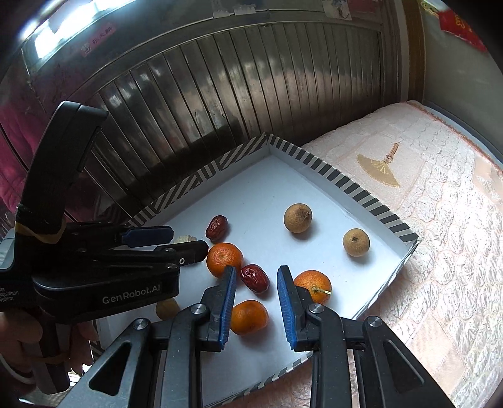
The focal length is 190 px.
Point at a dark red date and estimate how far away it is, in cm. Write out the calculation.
Location: (254, 276)
Edge pixels: (245, 266), (265, 291)
Apparent span = sqrt((265 - 245)^2 + (291 - 266)^2) = 32 px
Actual span: about 2.7 cm
Distance = focal length * actual span / apparent span = 190 * 2.7 / 32 = 16.0 cm
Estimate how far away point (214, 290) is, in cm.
9.3
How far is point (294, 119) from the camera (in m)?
0.29
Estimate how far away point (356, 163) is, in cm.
22.2
